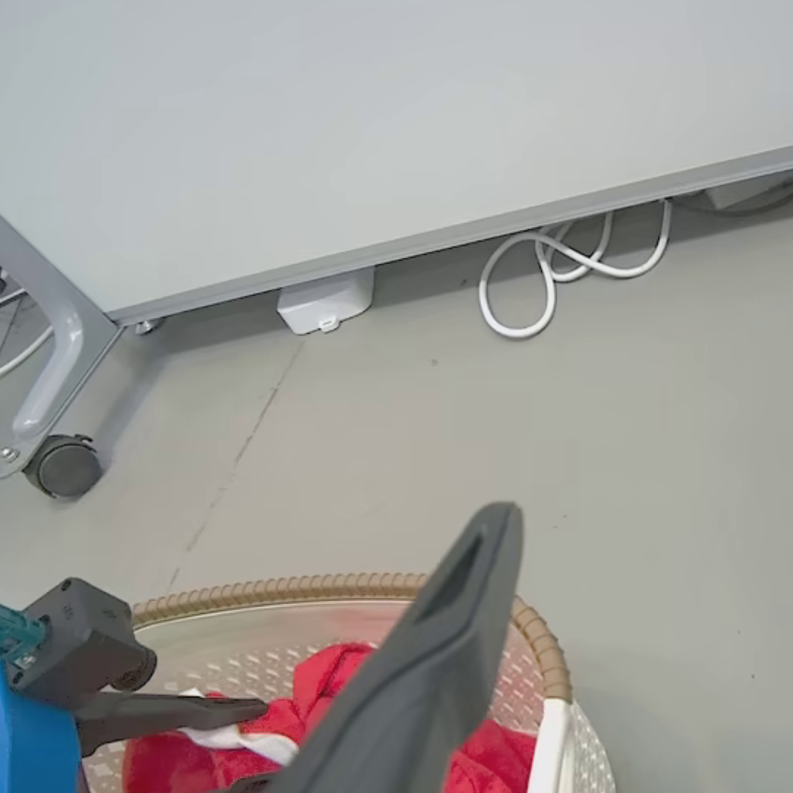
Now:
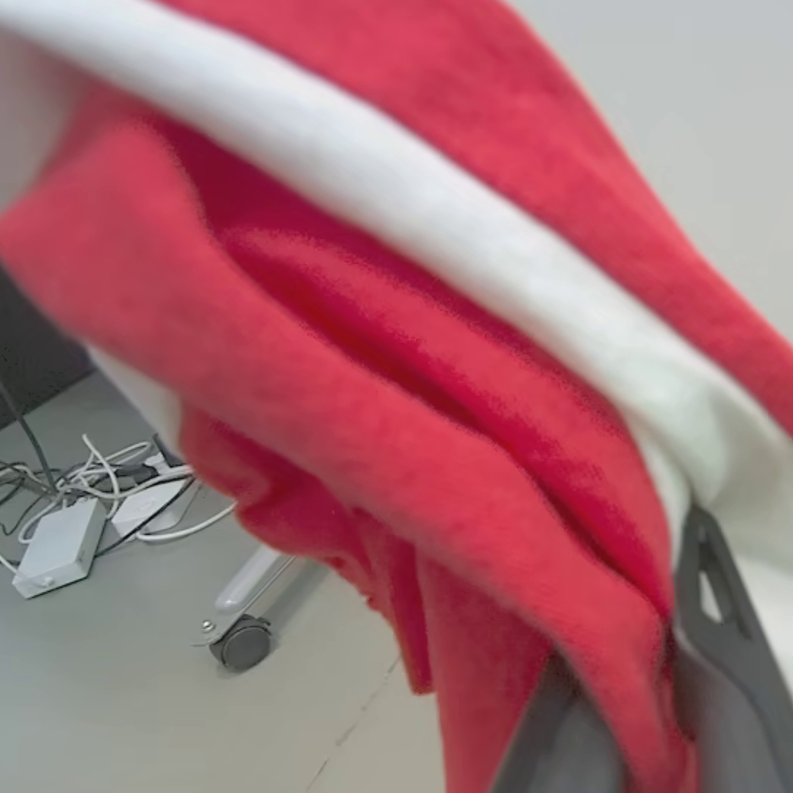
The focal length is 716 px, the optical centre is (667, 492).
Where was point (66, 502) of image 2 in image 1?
out of view
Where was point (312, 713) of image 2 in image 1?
[158, 522]
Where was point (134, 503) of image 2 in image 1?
out of view
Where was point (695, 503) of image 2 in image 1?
moved
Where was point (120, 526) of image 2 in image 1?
out of view
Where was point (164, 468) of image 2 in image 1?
out of view
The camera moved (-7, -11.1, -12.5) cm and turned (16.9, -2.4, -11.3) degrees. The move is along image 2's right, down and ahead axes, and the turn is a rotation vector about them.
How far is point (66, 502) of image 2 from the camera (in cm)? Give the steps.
Match in image 1: out of view, so can't triangulate
Estimated depth ≈ 120.3 cm
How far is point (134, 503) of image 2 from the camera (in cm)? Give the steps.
Match in image 1: out of view, so can't triangulate
Estimated depth ≈ 116.0 cm
